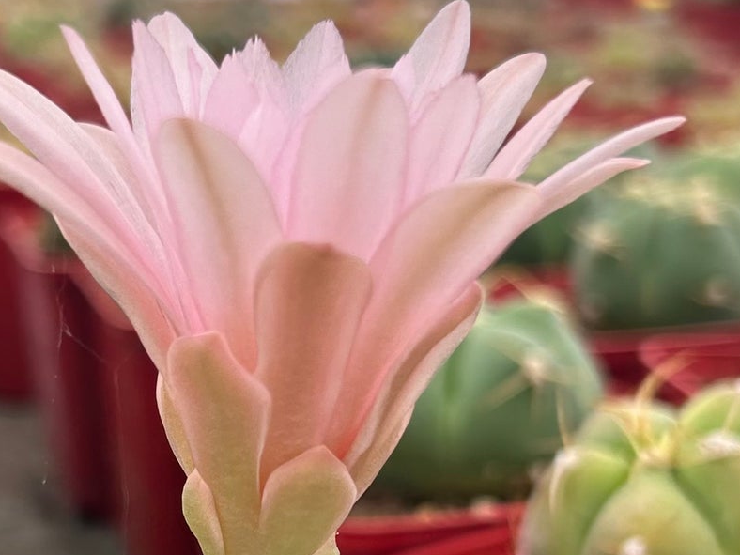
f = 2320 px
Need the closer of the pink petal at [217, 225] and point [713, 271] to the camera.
The pink petal at [217, 225]
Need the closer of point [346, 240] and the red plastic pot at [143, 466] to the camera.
Point [346, 240]
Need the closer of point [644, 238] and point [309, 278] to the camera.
Point [309, 278]
